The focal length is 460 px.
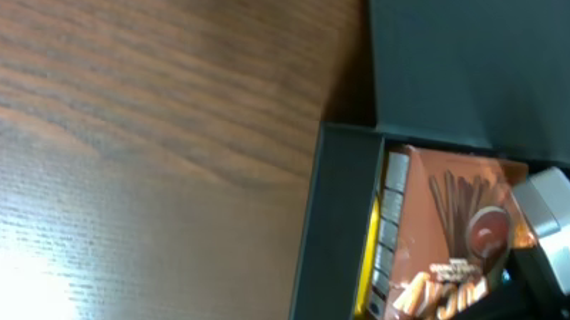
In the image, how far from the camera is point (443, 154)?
24.6cm

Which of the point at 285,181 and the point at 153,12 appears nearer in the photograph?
the point at 153,12

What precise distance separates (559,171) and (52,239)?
0.271 metres

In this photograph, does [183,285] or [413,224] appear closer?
[413,224]

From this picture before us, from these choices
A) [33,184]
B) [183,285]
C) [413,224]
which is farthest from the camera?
[183,285]

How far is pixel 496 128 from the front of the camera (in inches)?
10.18

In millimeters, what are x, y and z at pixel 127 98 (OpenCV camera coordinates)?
(-89, -34, 276)

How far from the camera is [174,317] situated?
0.300 meters

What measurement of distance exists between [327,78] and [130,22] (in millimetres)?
121

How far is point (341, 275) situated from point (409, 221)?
0.170 feet

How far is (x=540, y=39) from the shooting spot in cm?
29.7

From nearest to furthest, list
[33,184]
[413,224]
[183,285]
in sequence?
[413,224], [33,184], [183,285]

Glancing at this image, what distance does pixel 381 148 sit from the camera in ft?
0.778

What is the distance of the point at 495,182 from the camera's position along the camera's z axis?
0.255 m

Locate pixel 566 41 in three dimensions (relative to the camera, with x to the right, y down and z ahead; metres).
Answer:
(0.193, -0.081, 0.306)

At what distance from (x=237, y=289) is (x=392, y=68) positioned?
0.174 meters

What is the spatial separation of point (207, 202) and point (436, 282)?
0.147 metres

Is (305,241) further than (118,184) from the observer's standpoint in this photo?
Yes

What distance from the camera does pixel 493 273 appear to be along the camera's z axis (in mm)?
254

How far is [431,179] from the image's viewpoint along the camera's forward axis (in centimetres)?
24.3

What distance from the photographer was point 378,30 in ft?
0.824

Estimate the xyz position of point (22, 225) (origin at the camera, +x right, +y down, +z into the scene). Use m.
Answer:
(-0.146, 0.037, 0.269)

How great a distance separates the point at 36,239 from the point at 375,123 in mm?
201
